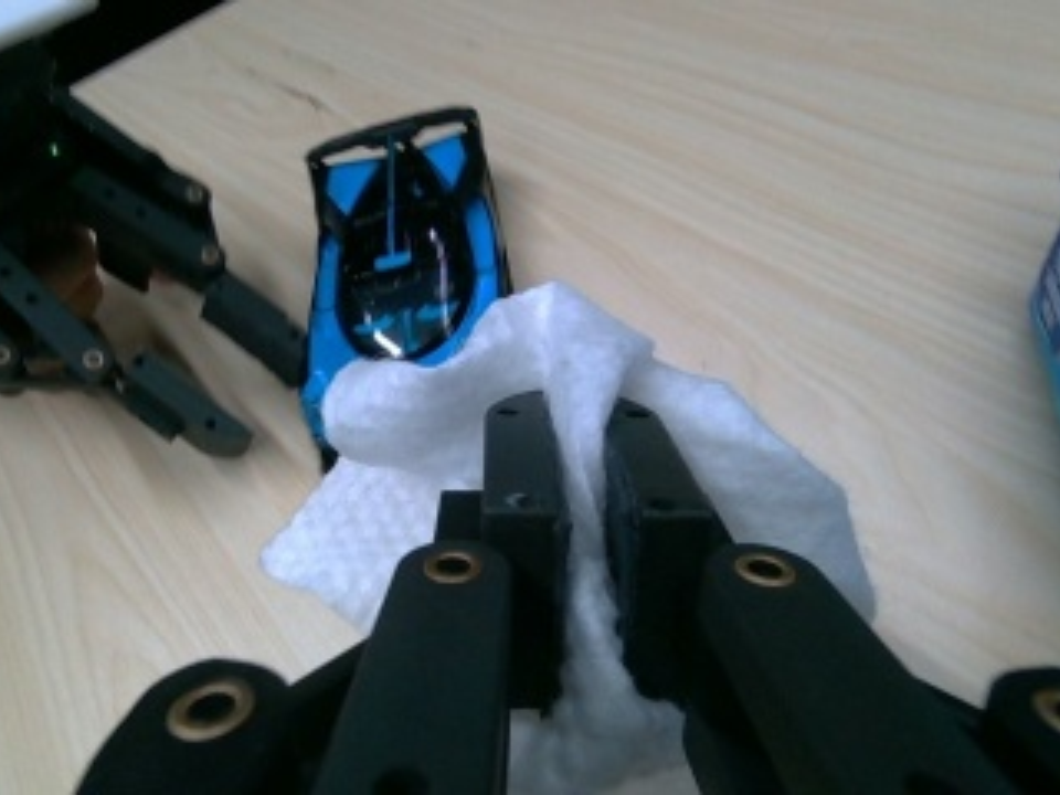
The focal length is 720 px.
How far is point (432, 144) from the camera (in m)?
0.263
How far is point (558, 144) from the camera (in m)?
0.298
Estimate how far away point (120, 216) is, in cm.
21.6
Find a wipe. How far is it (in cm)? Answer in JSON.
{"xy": [402, 409], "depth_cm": 9.9}
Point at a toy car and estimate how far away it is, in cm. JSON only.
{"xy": [412, 260], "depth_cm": 23.4}
